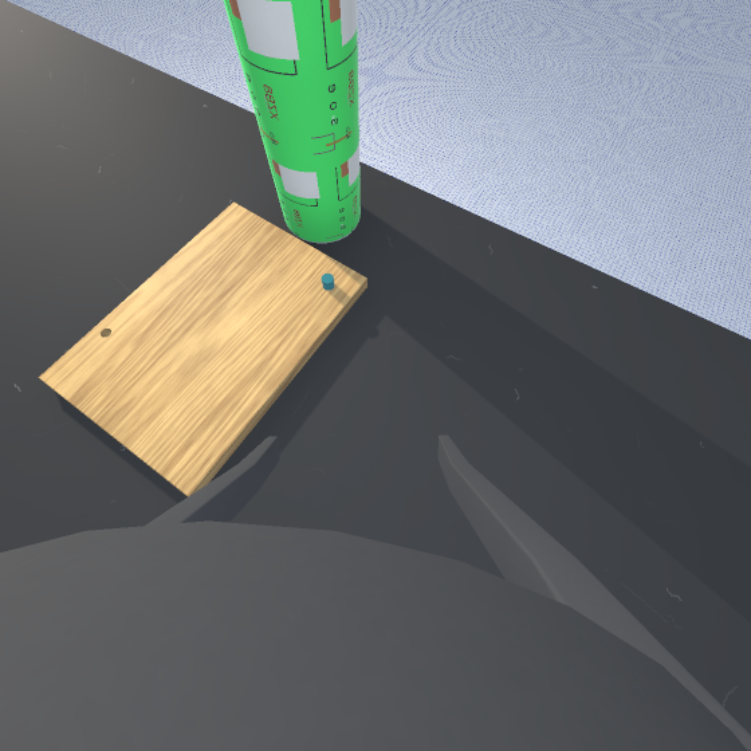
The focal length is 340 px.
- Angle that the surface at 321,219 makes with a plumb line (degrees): 0°
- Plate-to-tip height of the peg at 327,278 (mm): 7 mm
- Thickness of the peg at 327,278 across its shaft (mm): 7 mm
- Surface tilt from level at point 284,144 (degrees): 90°
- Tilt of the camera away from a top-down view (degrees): 21°
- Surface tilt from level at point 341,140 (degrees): 90°
